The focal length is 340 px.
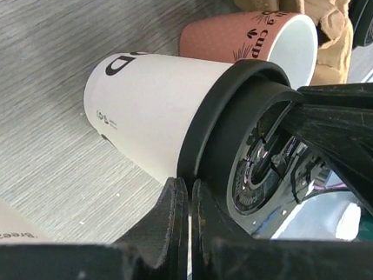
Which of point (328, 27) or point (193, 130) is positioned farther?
point (328, 27)

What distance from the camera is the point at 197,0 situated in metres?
0.265

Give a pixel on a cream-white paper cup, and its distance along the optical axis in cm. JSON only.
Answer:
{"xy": [146, 102], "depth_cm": 17.1}

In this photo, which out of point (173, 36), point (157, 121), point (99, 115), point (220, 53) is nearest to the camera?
point (157, 121)

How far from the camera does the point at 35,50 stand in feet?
0.634

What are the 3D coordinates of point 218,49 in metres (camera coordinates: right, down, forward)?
(0.022, -0.061, 0.231)

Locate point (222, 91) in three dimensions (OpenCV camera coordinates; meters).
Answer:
(0.015, -0.021, 0.144)

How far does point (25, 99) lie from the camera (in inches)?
7.82

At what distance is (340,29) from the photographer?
27.5cm

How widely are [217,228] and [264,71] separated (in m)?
0.092

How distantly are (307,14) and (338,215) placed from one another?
2.114 feet

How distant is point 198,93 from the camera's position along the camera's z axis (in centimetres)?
15.2

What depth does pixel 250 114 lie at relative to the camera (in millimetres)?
141

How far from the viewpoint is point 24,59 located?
191 millimetres

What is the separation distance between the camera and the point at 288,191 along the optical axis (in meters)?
0.510

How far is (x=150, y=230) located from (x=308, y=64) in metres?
0.206

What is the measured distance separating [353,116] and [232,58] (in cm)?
9.6

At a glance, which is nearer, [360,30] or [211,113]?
[211,113]
